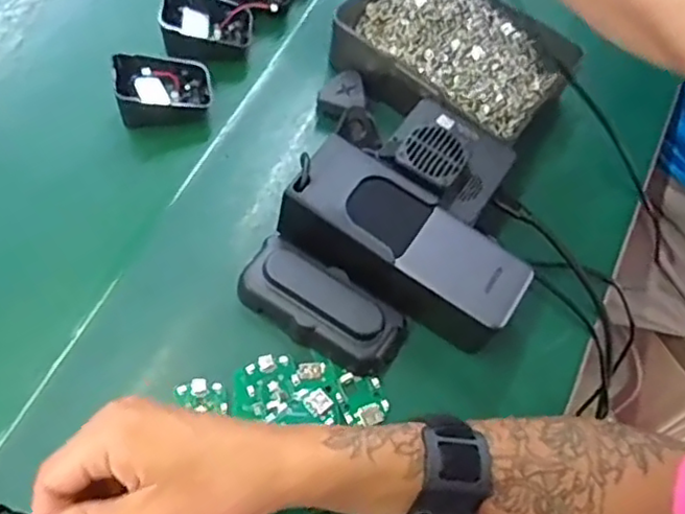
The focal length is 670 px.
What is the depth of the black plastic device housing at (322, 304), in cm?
42.7
